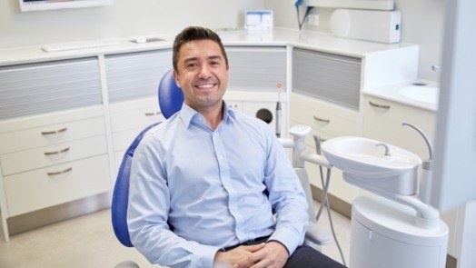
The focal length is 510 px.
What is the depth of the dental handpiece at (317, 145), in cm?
189.6
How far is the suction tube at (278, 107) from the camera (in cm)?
198.2
